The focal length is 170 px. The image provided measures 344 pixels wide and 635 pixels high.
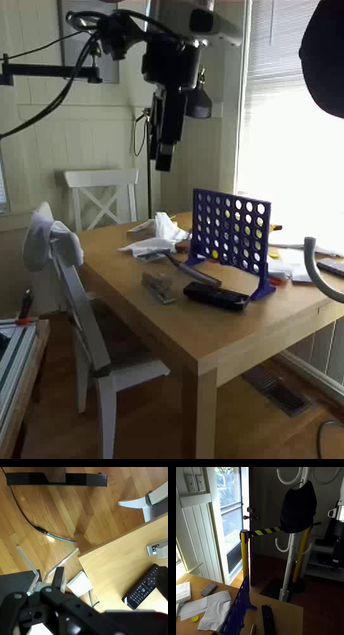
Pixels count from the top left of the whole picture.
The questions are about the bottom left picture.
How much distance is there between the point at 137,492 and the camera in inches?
47.16

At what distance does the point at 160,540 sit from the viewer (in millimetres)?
533

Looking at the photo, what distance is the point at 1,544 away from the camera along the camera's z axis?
1.176 meters

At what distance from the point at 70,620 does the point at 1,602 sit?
1358 mm

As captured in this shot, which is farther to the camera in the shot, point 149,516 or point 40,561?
point 40,561

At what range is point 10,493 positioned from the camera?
1113 mm

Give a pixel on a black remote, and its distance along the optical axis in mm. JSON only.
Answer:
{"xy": [143, 586], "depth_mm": 532}

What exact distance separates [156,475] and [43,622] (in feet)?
4.353

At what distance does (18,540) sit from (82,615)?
119.2 centimetres

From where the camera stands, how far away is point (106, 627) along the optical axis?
74 millimetres

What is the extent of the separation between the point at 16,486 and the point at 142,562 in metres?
0.960

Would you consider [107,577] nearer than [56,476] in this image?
Yes

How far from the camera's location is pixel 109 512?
1206 millimetres

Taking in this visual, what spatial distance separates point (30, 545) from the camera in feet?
3.927

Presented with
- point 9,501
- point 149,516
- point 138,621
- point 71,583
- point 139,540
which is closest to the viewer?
point 138,621

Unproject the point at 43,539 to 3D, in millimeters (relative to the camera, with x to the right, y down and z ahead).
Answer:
(-286, -78, 1197)

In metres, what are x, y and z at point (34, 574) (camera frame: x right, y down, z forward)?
(-0.358, 0.170, 1.230)

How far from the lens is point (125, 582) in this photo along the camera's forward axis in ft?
1.809
